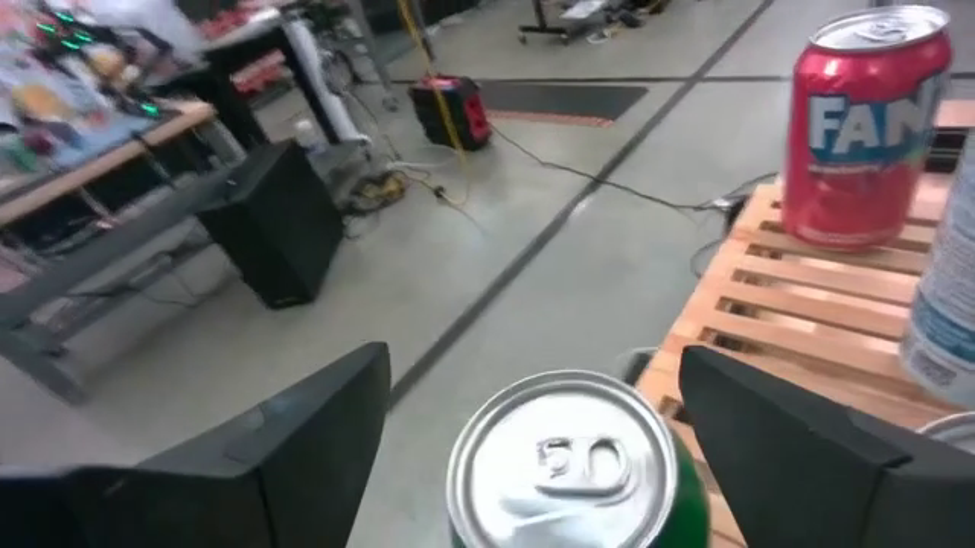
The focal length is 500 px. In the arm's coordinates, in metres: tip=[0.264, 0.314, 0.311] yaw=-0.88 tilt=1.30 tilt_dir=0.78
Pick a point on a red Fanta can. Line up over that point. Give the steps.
Red Fanta can: at (858, 125)
Going straight down, the gripper lands at: (554, 407)
Error right in the picture: about 0.162 m
Error up in the picture: about 0.163 m
Picture right, in the arm's axes = (cos(yaw), sin(yaw)) = (cos(-0.88), sin(-0.88)) = (0.637, -0.771)
Picture up, in the arm's axes = (-sin(yaw), cos(yaw)) = (0.771, 0.637)
Move = error right * picture right + error up * picture up = 0.162 * (0.637, -0.771) + 0.163 * (0.771, 0.637) = (0.229, -0.021) m
Goal = tip + move = (0.264, 0.314) + (0.229, -0.021) = (0.493, 0.293) m
Distance to move = sqrt(0.229^2 + (-0.021)^2) = 0.230 m
Lined up already (within 0.02 m)? 0.230 >= 0.02, so no
